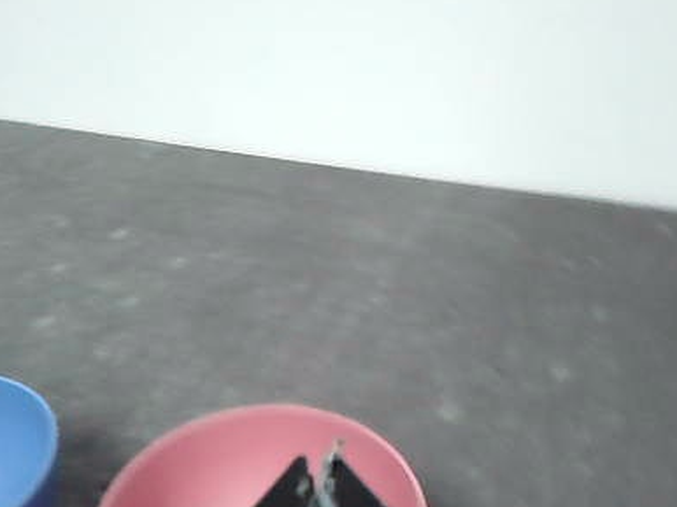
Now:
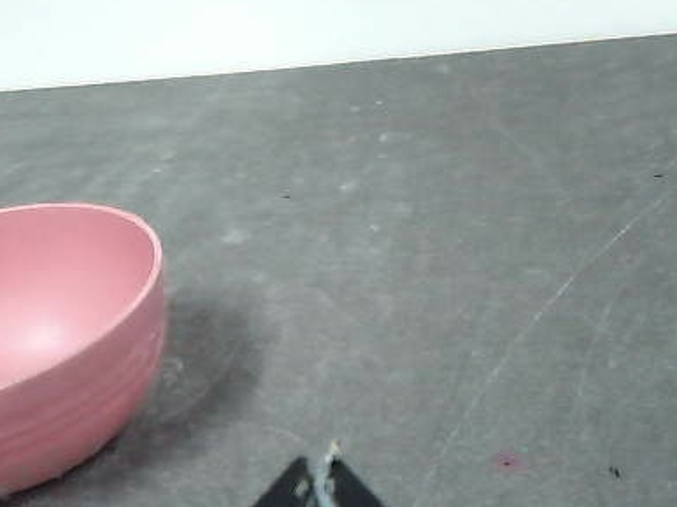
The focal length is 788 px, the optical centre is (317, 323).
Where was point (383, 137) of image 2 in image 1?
[598, 313]
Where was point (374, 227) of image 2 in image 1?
[587, 439]
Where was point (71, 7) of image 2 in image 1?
[310, 94]
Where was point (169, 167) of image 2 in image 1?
[387, 300]
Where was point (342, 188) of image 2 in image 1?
[556, 376]
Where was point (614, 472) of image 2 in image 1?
out of view
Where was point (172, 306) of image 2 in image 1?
hidden
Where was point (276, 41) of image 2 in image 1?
[498, 160]
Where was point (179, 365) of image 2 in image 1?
out of view
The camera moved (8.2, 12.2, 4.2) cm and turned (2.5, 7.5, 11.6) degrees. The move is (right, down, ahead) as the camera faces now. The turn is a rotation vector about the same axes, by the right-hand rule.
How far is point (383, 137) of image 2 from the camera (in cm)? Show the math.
Match in image 1: (598, 313)
Lens distortion: small
Without the rotation = (598, 313) rotated by (-2.5, -7.5, -11.6) degrees = (483, 303)
Shift in y = 303 - 137 = 166 px
Pixels from centre = 303 - 323 = -20 px
Depth = (focal length * move down - pixels from centre * move ahead) / shift = (788 * 12.2 - (-20) * 4.2) / 166 = (9613.6 - (-84)) / 166 = 9697.6 / 166 = 58.4 cm
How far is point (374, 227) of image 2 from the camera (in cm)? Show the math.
Match in image 1: (587, 439)
Lens distortion: small
Without the rotation = (587, 439) rotated by (-2.5, -7.5, -11.6) degrees = (498, 424)
Shift in y = 424 - 227 = 197 px
Pixels from centre = 424 - 323 = 101 px
Depth = (focal length * move down - pixels from centre * move ahead) / shift = (788 * 12.2 - 101 * 4.2) / 197 = (9613.6 - 424.2) / 197 = 9189.4 / 197 = 46.6 cm
